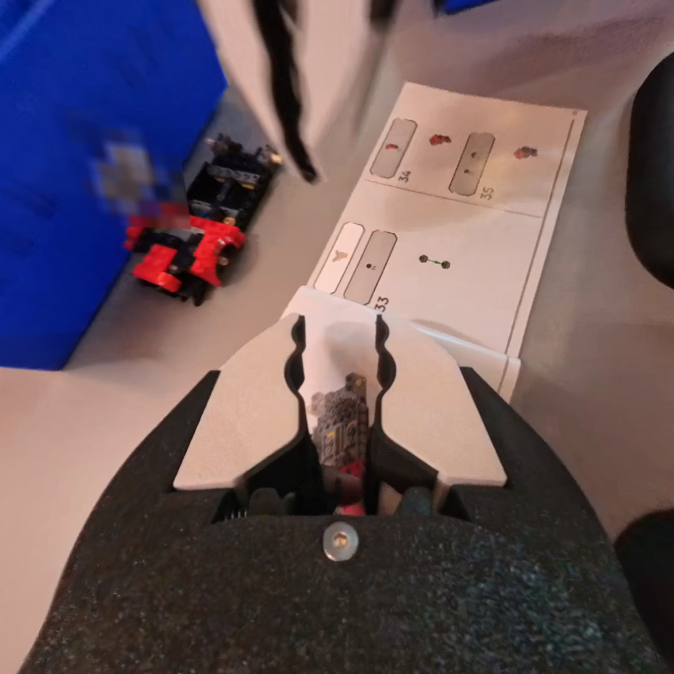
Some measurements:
Estimate the distance from the camera to the spot at (545,457). In inches, please.
Approximately 2.6 inches.

Between the spot at (449,629) and the spot at (73,378), which is nearer the lens?
The spot at (449,629).

In the actual world, the spot at (545,457) is how far from the spot at (73,378), in inches?
Approximately 10.0 inches.

Please tell me the depth of the spot at (322,26) as seen from the camera. In inches, please.
Approximately 3.4 inches.

Which of the spot at (591,16) or the spot at (28,260) is the shorter distance from the camera?
The spot at (28,260).

